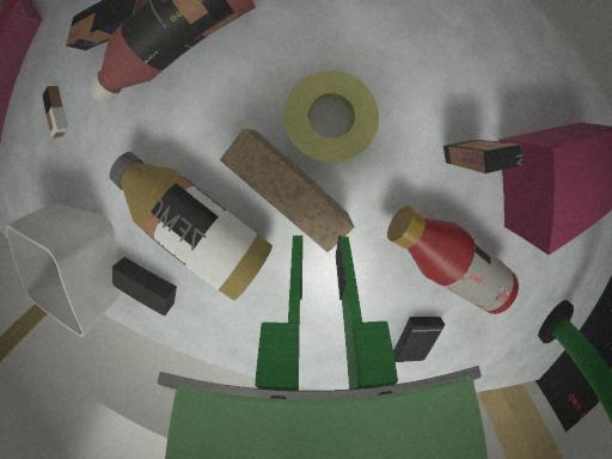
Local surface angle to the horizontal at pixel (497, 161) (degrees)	0
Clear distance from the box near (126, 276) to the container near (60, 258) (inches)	0.2
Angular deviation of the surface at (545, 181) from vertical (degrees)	0
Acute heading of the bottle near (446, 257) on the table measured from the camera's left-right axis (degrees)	29
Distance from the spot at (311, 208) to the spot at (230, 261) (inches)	2.6
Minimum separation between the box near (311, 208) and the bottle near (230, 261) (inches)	1.1
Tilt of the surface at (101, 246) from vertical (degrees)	0
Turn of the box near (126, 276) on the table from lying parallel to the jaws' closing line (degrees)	24
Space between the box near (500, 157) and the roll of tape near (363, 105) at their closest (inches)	2.5
